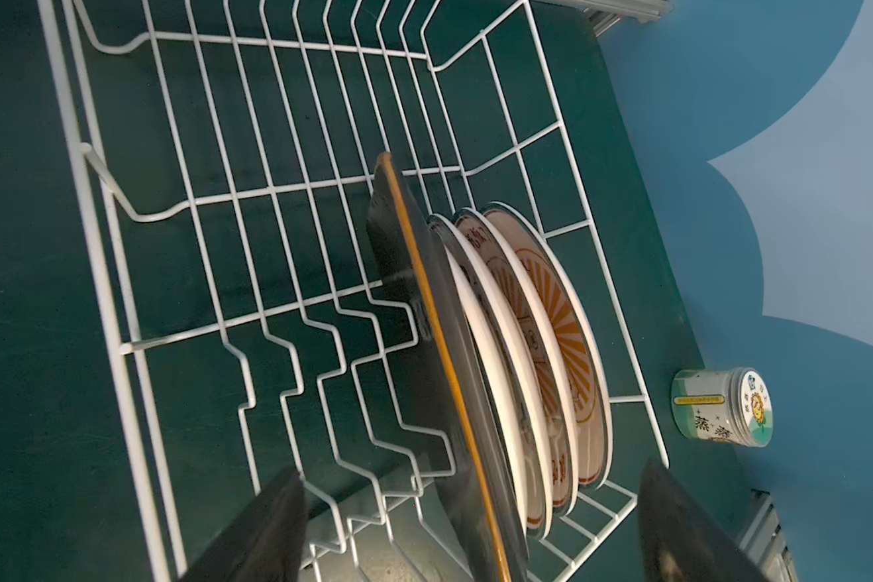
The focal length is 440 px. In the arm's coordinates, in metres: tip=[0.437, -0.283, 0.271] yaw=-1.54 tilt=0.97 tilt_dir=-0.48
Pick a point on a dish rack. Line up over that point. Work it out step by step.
Dish rack: at (410, 69)
Where the gripper would land: (236, 431)
Error right in the picture: about 0.105 m
Error up in the picture: about 0.297 m
Picture right, in the arm's axes = (cos(yaw), sin(yaw)) = (cos(-1.54), sin(-1.54)) = (0.031, -1.000)
Picture up, in the arm's axes = (-sin(yaw), cos(yaw)) = (1.000, 0.031)
Move = error right * picture right + error up * picture up = 0.105 * (0.031, -1.000) + 0.297 * (1.000, 0.031) = (0.300, -0.096) m
New position = tip + move = (0.437, -0.283) + (0.300, -0.096) = (0.737, -0.379) m
Distance to move = sqrt(0.300^2 + (-0.096)^2) = 0.315 m
Lined up before the move (within 0.02 m)? 0.315 >= 0.02, so no
